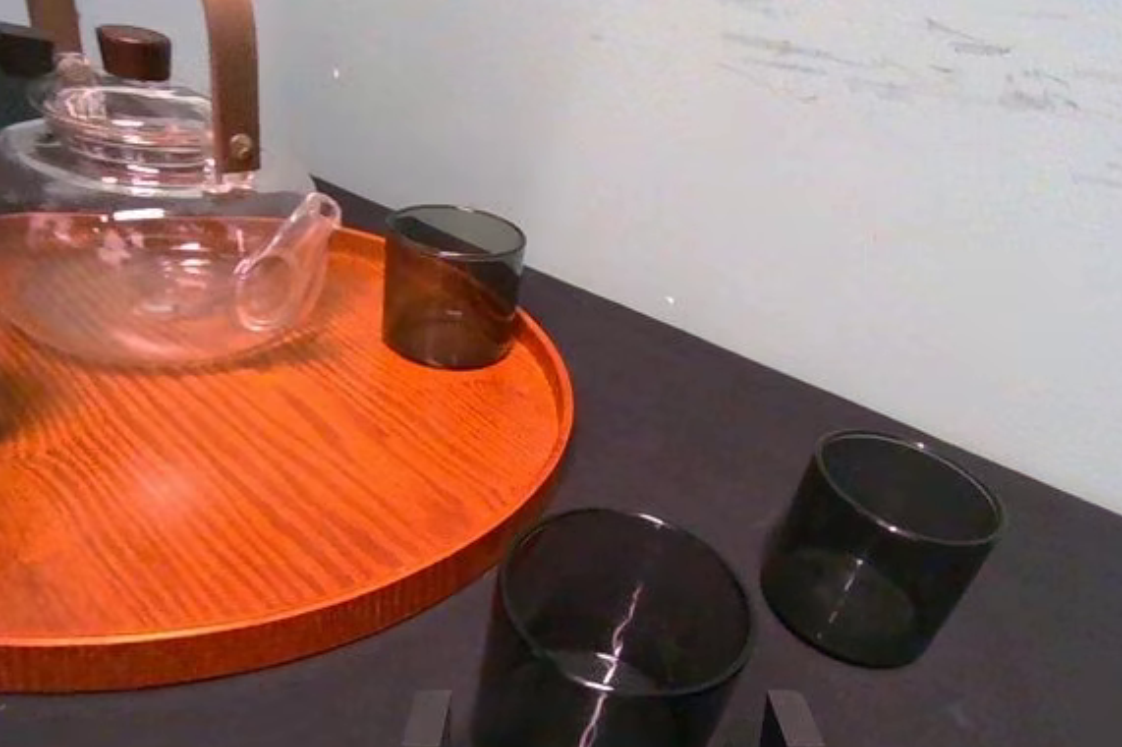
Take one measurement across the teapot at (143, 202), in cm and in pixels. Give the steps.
Actual size: about 12.8 cm
Edges: (98, 38), (189, 364)
Apparent size = sqrt((189 - 98)^2 + (364 - 38)^2) = 338 px
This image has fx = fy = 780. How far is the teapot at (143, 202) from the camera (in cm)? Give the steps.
Distance from the camera = focal length * actual size / apparent size = 780 * 12.8 / 338 = 29.5 cm
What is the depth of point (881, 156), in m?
0.393
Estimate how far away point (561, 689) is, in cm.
17.1
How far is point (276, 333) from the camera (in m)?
0.335
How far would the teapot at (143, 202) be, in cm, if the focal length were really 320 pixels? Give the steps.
Distance from the camera = focal length * actual size / apparent size = 320 * 12.8 / 338 = 12.1 cm
